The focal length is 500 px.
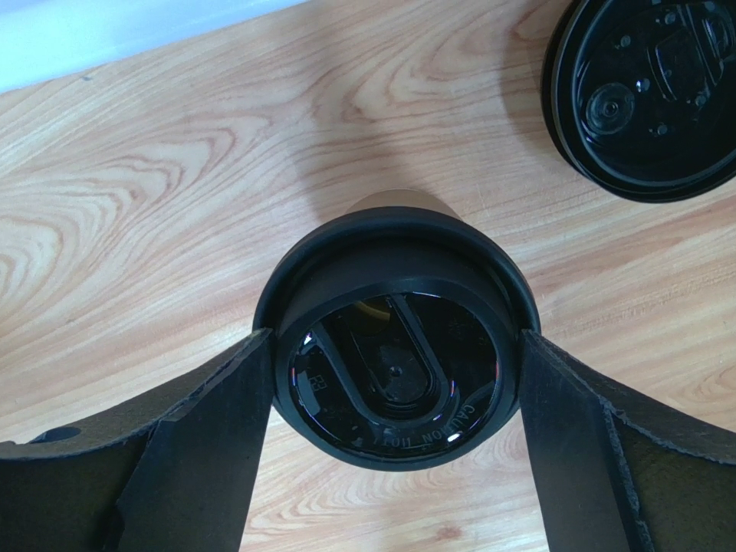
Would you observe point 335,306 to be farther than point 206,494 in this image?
Yes

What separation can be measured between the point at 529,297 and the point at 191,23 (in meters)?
0.110

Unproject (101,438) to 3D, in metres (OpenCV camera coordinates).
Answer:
(-0.037, 0.023, 0.071)

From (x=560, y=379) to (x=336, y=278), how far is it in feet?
0.203

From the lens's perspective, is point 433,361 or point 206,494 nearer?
point 206,494

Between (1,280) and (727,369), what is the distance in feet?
1.242

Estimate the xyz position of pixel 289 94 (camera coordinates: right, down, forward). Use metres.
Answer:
(-0.033, -0.077, 0.213)

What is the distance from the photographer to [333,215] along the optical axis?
0.233 meters

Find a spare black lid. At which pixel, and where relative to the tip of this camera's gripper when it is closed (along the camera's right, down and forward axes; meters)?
(678, 92), offset (0.111, -0.091, 0.034)

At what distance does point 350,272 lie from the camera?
0.134 meters

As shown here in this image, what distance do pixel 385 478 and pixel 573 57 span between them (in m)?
0.244

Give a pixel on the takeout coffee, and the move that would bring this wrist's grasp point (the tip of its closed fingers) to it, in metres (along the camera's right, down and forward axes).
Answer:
(396,386), offset (0.000, 0.012, -0.004)

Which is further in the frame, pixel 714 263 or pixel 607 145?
pixel 714 263

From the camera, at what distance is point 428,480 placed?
0.296 metres

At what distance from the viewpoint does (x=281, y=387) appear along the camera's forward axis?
0.145m

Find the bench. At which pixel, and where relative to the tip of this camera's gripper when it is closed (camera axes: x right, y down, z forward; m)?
[132, 230], offset (-0.120, -0.042, 0.095)

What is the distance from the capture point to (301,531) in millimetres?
320

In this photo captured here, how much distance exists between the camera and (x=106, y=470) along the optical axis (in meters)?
0.064

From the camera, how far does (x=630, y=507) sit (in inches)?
2.86

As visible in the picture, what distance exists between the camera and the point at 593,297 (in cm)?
24.1
